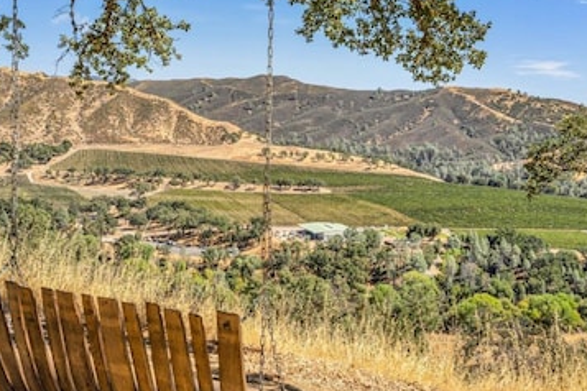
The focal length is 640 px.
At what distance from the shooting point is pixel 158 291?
7.93 meters

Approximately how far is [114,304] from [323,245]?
2257 inches

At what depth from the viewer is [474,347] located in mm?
7637

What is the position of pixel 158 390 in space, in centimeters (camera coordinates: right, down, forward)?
(-62, 89, 301)

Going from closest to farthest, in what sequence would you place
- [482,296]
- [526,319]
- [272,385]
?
[272,385] < [526,319] < [482,296]

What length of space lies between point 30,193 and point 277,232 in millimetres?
28228

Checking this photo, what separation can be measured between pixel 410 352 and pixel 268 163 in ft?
15.0

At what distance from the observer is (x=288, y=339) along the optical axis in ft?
24.1

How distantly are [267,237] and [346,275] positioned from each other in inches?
1768

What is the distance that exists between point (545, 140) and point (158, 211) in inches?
2425

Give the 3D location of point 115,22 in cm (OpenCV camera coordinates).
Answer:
(-226, -220, 790)

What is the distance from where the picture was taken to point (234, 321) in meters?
2.63

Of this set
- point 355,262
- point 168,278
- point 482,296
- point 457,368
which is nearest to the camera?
point 457,368

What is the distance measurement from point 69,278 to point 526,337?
18.4 ft

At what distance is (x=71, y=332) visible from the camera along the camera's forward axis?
121 inches

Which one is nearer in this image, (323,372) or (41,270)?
(323,372)

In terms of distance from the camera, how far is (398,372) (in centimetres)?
645

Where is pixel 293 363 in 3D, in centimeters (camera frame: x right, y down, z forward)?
(-1, 164, 645)

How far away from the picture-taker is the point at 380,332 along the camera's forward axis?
7.59m

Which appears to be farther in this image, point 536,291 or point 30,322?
point 536,291

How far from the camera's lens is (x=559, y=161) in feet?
40.3

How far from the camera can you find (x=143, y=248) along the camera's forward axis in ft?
124
